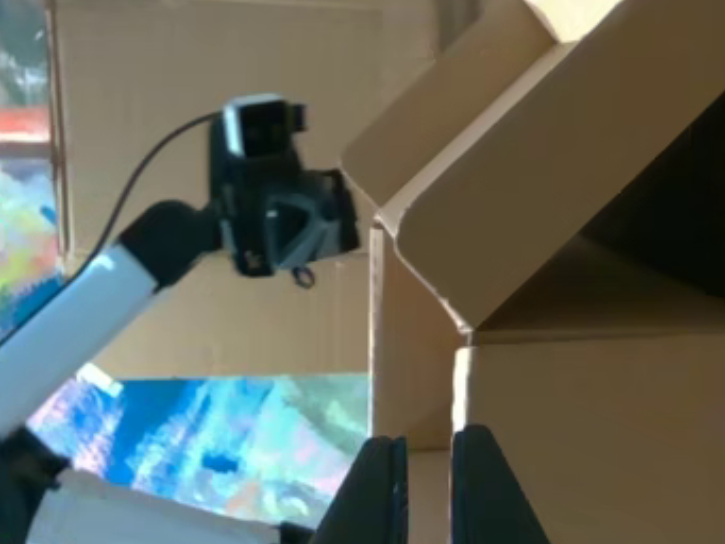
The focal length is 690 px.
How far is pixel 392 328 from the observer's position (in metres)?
0.374

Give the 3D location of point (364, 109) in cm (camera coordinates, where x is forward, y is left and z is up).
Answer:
(106.0, -0.6, 25.3)

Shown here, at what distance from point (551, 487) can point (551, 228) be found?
0.249 ft

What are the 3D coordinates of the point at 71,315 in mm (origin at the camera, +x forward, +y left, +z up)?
(571, 231, -34)

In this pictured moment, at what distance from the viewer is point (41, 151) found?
1060mm

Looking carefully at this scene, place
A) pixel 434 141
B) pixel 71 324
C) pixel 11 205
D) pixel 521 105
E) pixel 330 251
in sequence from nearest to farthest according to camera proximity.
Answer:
pixel 521 105 < pixel 434 141 < pixel 330 251 < pixel 71 324 < pixel 11 205

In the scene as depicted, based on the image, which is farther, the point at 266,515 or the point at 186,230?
the point at 266,515

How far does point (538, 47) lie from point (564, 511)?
236 millimetres

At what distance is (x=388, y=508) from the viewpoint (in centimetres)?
7.1

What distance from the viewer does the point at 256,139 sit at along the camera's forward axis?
0.509 meters

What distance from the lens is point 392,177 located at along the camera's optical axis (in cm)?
35.2

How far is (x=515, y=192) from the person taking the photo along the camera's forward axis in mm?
173

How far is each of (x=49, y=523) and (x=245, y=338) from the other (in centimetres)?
58.9

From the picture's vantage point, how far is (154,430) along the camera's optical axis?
1.213 meters

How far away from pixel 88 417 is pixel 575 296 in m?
1.129

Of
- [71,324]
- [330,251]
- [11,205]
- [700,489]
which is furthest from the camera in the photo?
[11,205]

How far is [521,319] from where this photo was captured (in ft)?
0.644

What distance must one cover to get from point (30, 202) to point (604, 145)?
1.072 meters

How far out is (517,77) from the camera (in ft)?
1.130

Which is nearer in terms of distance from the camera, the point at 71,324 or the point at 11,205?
the point at 71,324

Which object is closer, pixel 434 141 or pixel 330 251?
pixel 434 141

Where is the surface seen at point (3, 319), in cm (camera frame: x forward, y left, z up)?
(112.8, 56.2, -7.3)

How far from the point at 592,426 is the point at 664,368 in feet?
0.088
